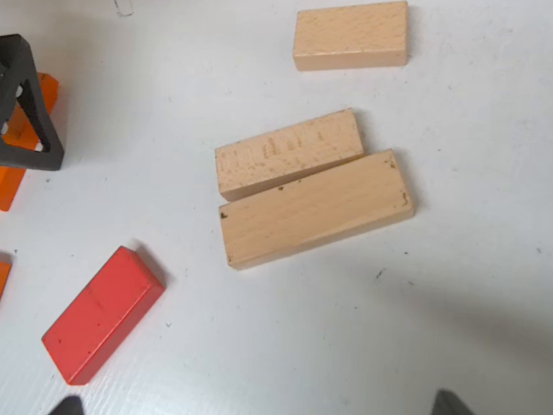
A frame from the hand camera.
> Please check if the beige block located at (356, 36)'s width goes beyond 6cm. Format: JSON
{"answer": false}
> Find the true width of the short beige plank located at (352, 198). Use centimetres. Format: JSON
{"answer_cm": 3.1}
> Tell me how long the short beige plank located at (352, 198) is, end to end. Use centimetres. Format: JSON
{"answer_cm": 9.0}
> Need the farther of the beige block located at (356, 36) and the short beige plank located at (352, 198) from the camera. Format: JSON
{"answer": "beige block"}
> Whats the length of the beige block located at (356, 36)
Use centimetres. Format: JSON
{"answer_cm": 6.0}
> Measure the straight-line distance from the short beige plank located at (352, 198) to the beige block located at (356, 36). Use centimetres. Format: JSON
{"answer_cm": 8.7}
